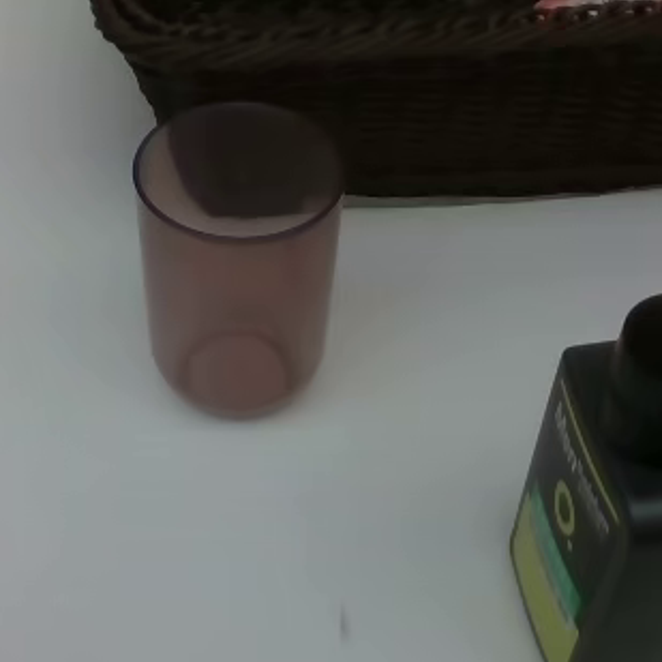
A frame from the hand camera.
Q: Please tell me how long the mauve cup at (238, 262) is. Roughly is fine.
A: I make the mauve cup at (238, 262) about 11cm.
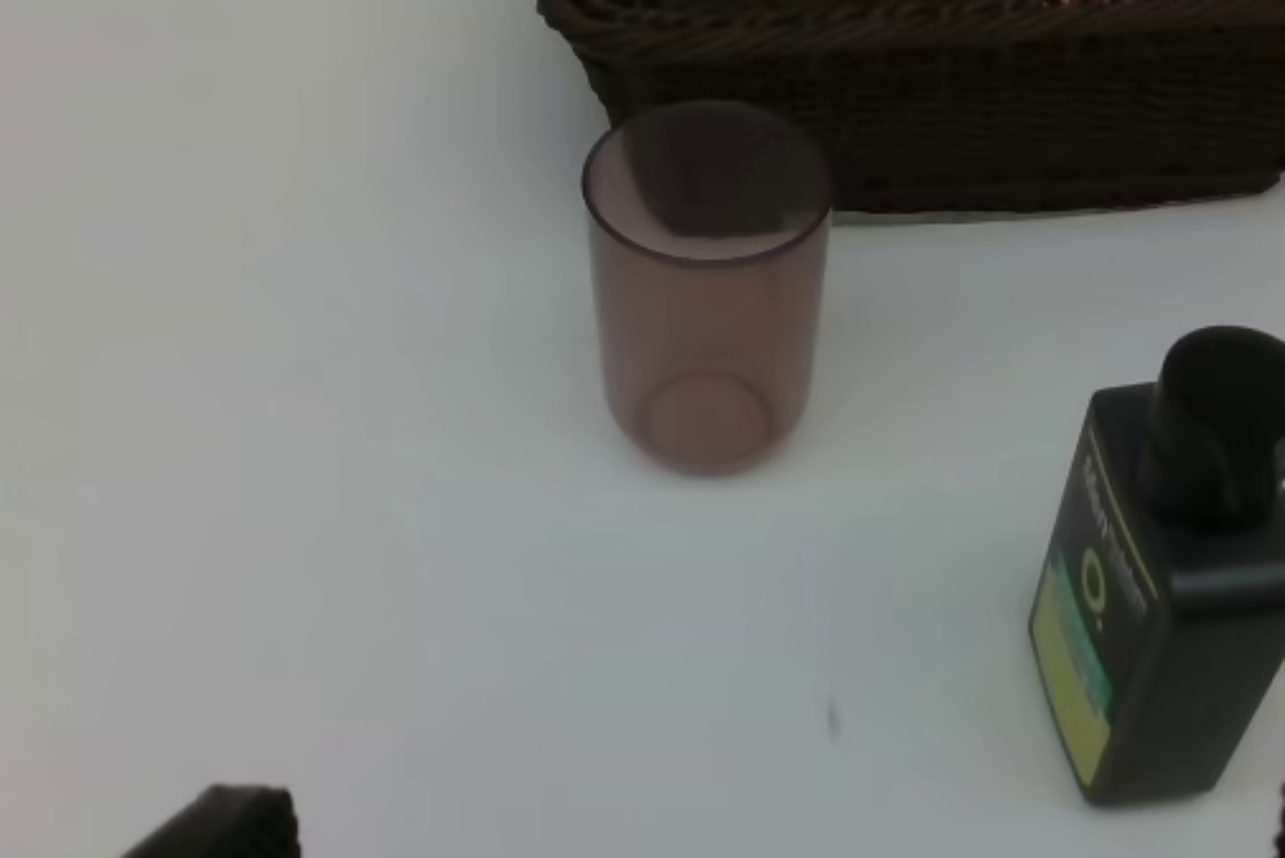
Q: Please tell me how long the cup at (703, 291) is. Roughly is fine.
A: I make the cup at (703, 291) about 11cm.
